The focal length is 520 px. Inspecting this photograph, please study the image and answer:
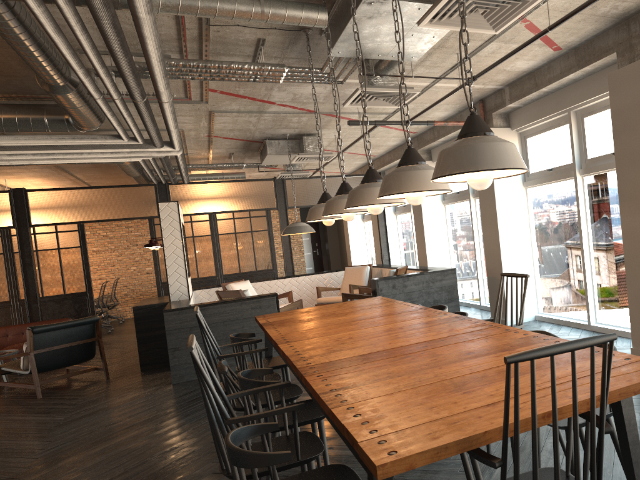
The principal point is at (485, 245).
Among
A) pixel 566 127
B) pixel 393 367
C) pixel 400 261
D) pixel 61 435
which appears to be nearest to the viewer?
pixel 393 367

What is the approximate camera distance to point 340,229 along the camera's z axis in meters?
16.6

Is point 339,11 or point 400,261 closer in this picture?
point 339,11

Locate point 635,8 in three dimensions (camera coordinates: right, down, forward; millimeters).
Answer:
(1288, -2038, 4474)

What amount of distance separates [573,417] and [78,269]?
11.1 m

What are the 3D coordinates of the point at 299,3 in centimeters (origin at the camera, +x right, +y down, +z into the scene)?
(-122, -159, 341)

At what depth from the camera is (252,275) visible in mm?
10888

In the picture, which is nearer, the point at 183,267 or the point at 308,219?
the point at 308,219

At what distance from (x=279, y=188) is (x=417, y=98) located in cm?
477

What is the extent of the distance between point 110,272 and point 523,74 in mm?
12048

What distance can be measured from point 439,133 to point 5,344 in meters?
7.18

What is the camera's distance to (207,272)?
414 inches

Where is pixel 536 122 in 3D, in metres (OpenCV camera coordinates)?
(0.66, -1.59, 6.73)

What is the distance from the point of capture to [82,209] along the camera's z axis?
872cm

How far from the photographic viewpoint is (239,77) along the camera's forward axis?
453cm

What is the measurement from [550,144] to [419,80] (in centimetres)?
187

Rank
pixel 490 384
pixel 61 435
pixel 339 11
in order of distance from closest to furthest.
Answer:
pixel 490 384, pixel 339 11, pixel 61 435

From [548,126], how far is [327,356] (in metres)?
4.79

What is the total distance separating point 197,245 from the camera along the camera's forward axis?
10431 mm

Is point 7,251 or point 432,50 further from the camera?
point 7,251

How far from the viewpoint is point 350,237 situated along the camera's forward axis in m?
14.4

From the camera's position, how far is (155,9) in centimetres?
305

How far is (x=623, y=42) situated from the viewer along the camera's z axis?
15.8ft
